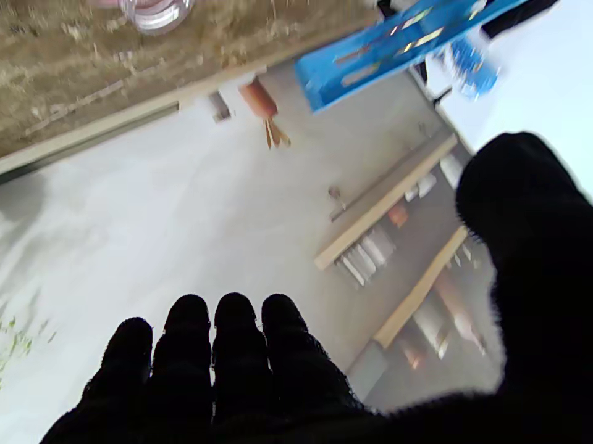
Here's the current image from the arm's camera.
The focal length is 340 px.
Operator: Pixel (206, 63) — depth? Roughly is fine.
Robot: 55 cm.
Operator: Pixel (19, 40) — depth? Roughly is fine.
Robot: 28 cm.
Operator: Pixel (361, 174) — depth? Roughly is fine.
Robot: 84 cm.
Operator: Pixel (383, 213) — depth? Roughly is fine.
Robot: 83 cm.
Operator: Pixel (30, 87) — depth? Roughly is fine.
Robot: 34 cm.
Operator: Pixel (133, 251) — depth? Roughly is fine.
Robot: 55 cm.
